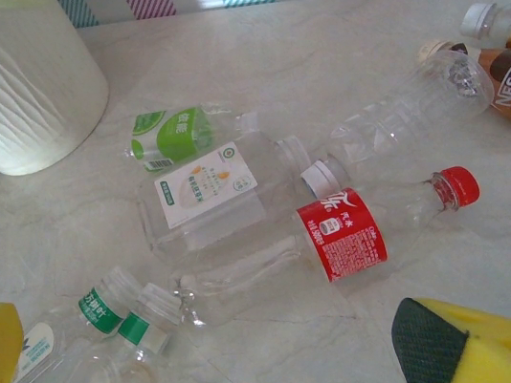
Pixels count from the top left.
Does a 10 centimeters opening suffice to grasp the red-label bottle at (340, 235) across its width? yes
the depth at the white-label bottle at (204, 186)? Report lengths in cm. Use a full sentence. From the lens, the white-label bottle at (204, 186) is about 34.5 centimeters away.
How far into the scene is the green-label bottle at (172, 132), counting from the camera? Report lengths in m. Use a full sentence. Measured from the camera, the green-label bottle at (172, 132) is 0.392 meters away.
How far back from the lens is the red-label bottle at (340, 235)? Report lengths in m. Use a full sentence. From the lens, the red-label bottle at (340, 235) is about 0.267 meters away.
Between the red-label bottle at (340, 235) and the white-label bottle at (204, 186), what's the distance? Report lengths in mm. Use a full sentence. The 3D distance between the red-label bottle at (340, 235) and the white-label bottle at (204, 186) comes to 128 millimeters.
